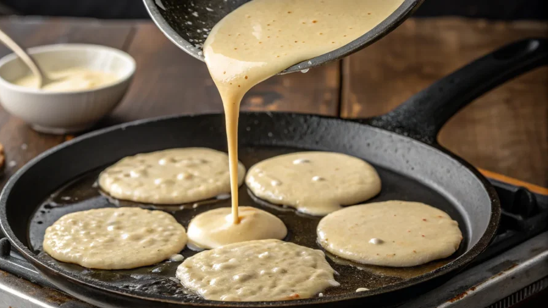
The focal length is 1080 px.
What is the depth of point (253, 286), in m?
0.590
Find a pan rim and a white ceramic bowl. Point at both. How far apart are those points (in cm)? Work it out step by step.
Pan rim: pixel (289, 302), depth ≈ 52.8 cm
White ceramic bowl: pixel (63, 102), depth ≈ 83.3 cm
Difference in the image plane ≈ 19.9 cm
Depth difference = 83.3 - 52.8 = 30.5 cm
Distance = √(difference in the image plane² + depth difference²) = √(19.9² + 30.5²) = 36.4 cm
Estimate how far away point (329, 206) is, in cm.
70.2
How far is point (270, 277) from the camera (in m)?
0.599
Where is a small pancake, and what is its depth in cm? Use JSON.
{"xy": [257, 272], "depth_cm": 60.4}
